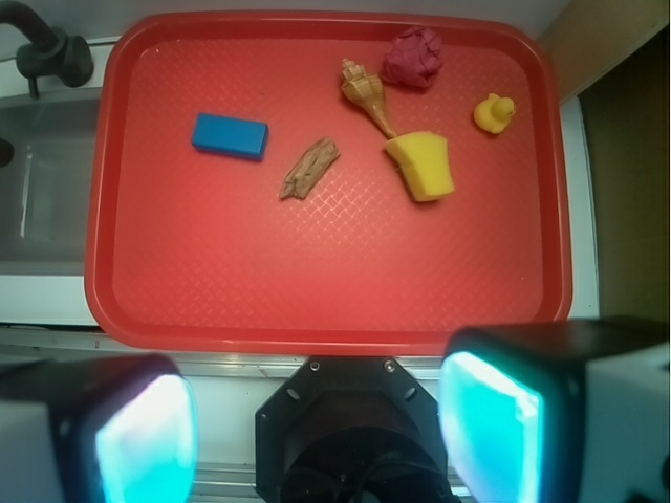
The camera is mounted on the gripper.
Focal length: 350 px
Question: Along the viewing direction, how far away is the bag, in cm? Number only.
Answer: Bag not visible.

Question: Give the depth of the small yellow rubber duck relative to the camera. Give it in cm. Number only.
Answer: 29.0

